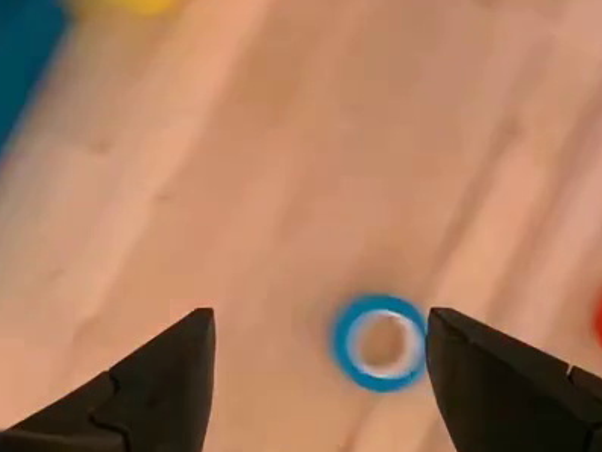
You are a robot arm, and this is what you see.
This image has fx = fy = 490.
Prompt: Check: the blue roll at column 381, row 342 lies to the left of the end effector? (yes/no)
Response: no

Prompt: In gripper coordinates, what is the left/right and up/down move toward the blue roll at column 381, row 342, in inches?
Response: right 2.5in, down 4.9in

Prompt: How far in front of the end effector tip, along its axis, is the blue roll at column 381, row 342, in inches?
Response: 7.5in

